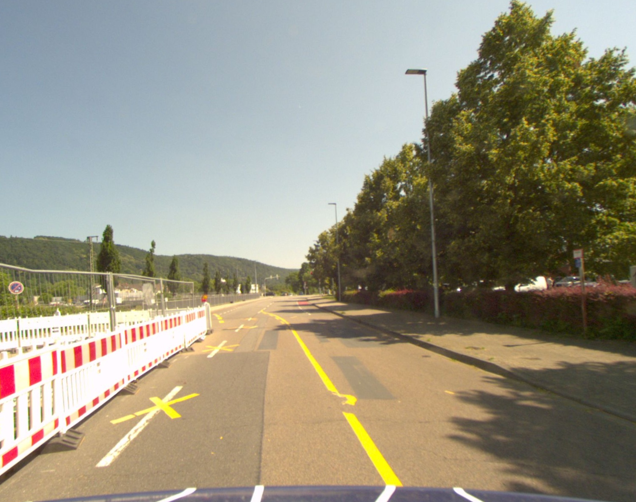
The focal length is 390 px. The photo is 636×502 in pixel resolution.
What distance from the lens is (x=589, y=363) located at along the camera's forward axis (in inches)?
313

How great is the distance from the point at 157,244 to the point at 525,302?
26548 mm

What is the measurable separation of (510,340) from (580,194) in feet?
14.8

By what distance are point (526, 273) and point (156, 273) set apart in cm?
2556

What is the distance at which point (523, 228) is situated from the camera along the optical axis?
12.8 m

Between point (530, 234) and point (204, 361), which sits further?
point (530, 234)

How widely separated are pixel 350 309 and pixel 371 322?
29.7 feet

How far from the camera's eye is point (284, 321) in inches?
780

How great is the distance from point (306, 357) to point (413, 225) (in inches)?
478

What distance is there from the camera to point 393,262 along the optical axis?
85.9 feet

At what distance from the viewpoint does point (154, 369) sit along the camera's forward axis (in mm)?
7219

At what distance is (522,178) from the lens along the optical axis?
1217 cm

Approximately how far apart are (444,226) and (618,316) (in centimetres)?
817

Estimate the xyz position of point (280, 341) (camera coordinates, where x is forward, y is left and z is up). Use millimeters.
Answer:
(12275, 1303, -2949)

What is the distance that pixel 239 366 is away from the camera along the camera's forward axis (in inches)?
329

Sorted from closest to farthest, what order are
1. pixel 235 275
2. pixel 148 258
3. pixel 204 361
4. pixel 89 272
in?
1. pixel 204 361
2. pixel 148 258
3. pixel 89 272
4. pixel 235 275

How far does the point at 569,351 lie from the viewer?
29.7 feet

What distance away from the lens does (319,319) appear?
21.1m

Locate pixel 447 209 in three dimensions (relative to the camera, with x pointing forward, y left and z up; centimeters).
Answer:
(1430, -421, 134)

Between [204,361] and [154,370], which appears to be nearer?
[154,370]

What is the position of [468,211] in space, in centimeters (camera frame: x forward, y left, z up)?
(1406, -482, 124)

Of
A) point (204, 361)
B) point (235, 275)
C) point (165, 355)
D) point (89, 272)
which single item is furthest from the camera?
point (235, 275)

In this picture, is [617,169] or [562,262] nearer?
[617,169]
